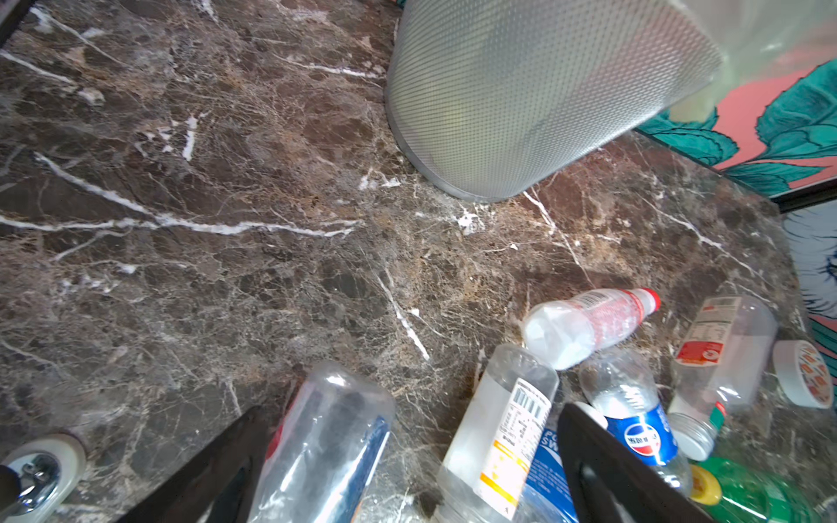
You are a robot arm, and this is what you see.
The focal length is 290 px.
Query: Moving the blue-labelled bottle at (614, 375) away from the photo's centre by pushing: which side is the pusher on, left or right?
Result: left
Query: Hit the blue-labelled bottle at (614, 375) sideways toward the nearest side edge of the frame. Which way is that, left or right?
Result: right
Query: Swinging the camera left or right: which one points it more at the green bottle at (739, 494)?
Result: right
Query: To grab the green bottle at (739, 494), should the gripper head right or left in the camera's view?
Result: right
